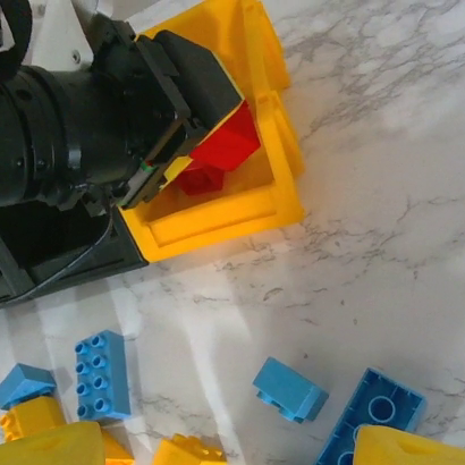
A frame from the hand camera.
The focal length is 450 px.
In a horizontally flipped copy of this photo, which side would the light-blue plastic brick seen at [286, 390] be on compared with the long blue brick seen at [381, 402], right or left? right
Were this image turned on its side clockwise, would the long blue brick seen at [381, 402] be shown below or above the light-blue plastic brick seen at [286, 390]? below
